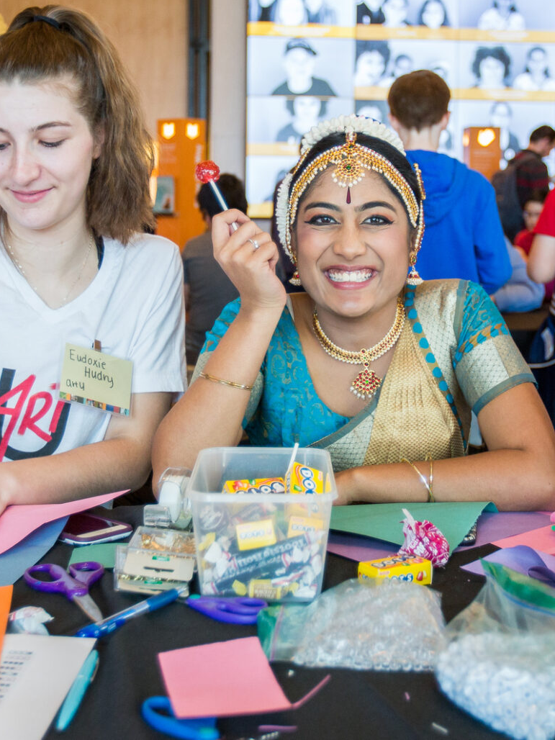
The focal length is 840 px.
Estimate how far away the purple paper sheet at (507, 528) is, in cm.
111.3
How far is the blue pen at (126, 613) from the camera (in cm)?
79.4
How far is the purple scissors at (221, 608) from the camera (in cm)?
79.8
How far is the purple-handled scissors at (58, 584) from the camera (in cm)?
88.4
